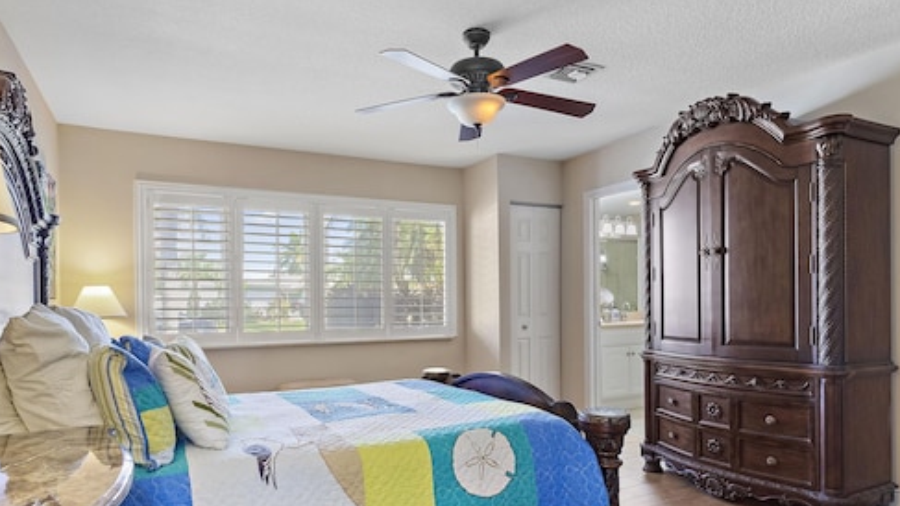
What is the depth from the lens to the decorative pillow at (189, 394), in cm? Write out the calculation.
Edges: (171, 342), (219, 449)
Real size across the view ≈ 42.0 cm
Size in pixels = √((219 − 171)² + (449 − 342)²) = 117 px
Focal length ≈ 600 px
Depth = focal length × real size / size in pixels = 600 × 42.0 / 117 = 215.4 cm
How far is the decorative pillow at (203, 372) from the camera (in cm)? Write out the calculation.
Edges: (173, 338), (228, 398)
Real size across the view ≈ 36.3 cm
Size in pixels = √((228 − 173)² + (398 − 338)²) = 81 px
Depth = focal length × real size / size in pixels = 600 × 36.3 / 81 = 268.9 cm
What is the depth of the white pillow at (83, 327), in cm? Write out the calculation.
Edges: (53, 305), (95, 348)
Real size across the view ≈ 24.7 cm
Size in pixels = √((95 − 53)² + (348 − 305)²) = 60 px
Depth = focal length × real size / size in pixels = 600 × 24.7 / 60 = 247.0 cm
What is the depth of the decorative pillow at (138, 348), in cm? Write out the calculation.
Edges: (116, 340), (149, 363)
Real size across the view ≈ 16.2 cm
Size in pixels = √((149 − 116)² + (363 − 340)²) = 40 px
Depth = focal length × real size / size in pixels = 600 × 16.2 / 40 = 243.0 cm
